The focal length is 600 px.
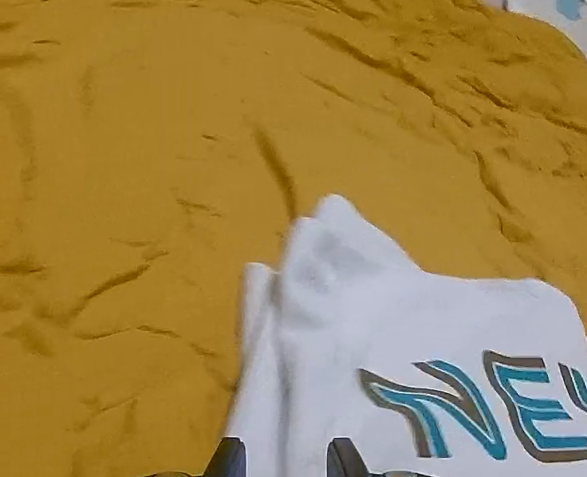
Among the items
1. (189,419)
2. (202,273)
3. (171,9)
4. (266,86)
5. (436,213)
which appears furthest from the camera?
(171,9)

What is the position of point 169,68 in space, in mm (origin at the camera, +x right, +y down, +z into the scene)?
(-127, -178, 590)

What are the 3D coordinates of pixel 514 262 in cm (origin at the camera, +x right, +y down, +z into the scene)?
(21.6, 1.9, 55.2)

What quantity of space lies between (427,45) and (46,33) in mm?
915

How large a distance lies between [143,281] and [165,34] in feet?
1.49

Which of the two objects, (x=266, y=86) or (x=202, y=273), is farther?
(x=266, y=86)

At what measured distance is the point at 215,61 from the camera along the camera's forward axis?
66.3 cm

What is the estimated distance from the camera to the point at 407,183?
0.60 meters

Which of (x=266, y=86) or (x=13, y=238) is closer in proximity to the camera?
(x=13, y=238)

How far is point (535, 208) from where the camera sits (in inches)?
27.44

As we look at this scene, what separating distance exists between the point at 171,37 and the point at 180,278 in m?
0.44

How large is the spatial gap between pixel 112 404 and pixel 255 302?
11.3cm

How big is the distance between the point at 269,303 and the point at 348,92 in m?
0.51

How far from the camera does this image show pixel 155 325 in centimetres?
30.0

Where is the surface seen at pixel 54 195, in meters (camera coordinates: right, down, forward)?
(-0.148, -0.030, 0.348)

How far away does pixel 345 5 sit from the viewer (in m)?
1.19

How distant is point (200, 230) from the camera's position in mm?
383

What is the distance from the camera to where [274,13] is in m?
0.99

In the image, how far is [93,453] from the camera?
0.22 metres

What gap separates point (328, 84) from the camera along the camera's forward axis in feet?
2.52

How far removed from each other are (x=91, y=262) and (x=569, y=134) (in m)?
1.13

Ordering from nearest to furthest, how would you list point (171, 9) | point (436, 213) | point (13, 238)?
1. point (13, 238)
2. point (436, 213)
3. point (171, 9)
